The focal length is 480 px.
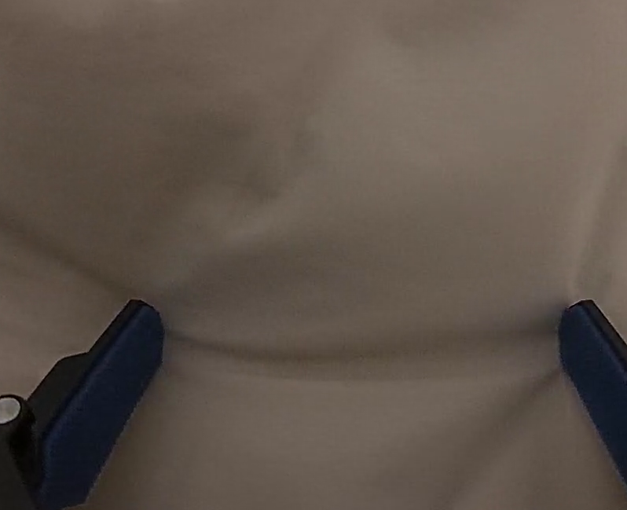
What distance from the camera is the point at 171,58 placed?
0.10 m

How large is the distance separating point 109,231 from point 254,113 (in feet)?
0.15

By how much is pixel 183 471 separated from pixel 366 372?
0.175 ft

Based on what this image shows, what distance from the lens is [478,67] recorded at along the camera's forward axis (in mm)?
105

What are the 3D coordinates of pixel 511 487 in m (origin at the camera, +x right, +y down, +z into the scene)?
(0.047, 0.061, 0.105)

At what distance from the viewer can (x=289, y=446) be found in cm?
11.0

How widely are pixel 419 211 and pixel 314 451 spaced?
0.06 metres

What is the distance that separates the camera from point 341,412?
111 mm

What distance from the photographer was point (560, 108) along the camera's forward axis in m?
0.10

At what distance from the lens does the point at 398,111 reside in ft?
0.34

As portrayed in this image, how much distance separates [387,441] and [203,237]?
64mm

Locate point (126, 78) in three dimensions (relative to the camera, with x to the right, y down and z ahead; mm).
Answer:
(-45, -40, 103)

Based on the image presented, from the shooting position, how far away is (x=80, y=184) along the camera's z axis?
10.9 cm

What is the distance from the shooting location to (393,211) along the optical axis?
10.5cm

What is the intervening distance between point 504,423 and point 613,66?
9.8 centimetres

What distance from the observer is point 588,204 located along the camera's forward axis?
0.345ft

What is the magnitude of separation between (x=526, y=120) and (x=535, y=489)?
3.67 inches

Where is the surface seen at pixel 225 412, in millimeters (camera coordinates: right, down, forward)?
(-22, 39, 113)
